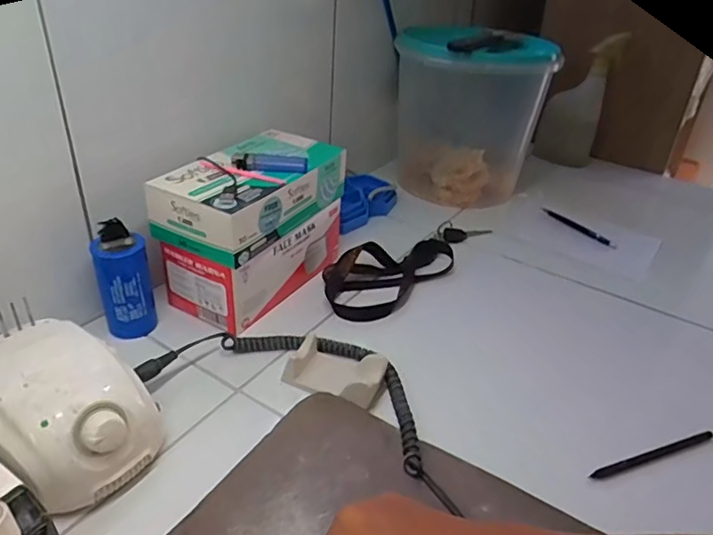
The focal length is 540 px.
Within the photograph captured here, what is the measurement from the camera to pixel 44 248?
51.4 cm

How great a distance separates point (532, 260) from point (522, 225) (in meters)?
0.12

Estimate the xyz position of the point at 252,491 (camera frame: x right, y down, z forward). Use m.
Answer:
(-0.080, 0.173, 0.417)

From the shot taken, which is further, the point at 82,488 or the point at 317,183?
the point at 317,183

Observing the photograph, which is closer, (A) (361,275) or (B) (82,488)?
(B) (82,488)

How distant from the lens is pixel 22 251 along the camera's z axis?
19.85 inches

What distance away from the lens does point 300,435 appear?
0.46 meters

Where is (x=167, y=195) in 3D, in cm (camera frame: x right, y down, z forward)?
(-18.2, -7.0, 52.2)

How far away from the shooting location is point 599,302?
705mm

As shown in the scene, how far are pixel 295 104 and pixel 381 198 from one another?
190mm

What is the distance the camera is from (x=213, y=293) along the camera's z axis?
21.95 inches

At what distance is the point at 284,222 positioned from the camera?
0.58 m

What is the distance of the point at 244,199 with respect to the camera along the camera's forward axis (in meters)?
0.53

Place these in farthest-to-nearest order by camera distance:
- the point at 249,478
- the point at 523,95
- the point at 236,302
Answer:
1. the point at 523,95
2. the point at 236,302
3. the point at 249,478

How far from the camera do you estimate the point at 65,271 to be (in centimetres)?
52.9

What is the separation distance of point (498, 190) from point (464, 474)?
2.018 ft

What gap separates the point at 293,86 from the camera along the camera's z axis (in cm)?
80.0

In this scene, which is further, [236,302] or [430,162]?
[430,162]

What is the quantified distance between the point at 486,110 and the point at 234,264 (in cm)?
52.0

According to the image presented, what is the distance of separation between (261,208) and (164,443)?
22.8 centimetres

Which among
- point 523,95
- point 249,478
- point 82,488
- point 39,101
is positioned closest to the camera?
point 82,488

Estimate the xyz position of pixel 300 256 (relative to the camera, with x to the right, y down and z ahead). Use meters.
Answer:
(-0.065, -0.013, 0.625)

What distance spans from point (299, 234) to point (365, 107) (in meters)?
0.43
